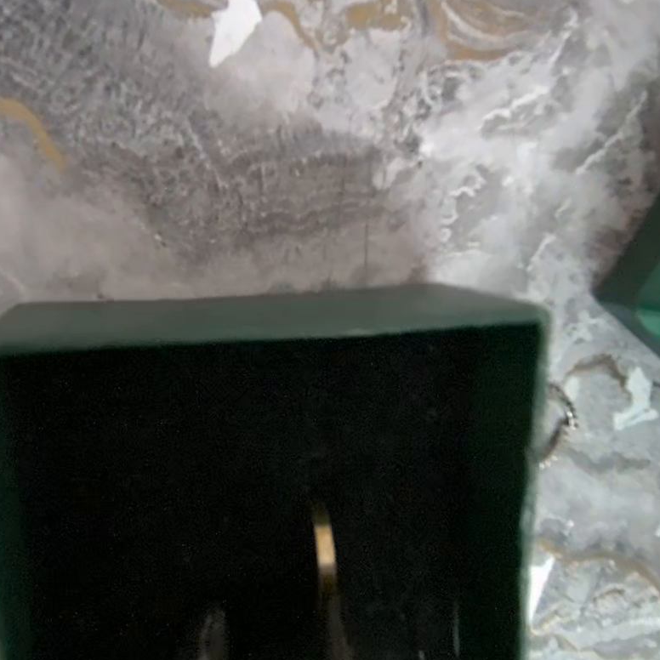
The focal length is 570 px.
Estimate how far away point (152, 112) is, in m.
0.10
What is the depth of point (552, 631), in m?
0.14
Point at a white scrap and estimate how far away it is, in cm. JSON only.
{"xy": [236, 19], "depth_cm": 10.0}
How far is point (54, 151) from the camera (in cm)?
9.5
